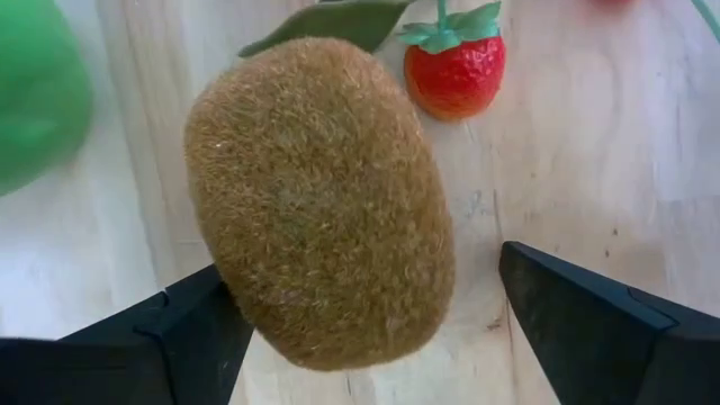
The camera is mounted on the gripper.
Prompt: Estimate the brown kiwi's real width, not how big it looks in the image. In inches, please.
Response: 1.9 in

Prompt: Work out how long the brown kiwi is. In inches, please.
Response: 2.6 in

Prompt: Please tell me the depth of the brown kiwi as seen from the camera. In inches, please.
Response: 2.7 in

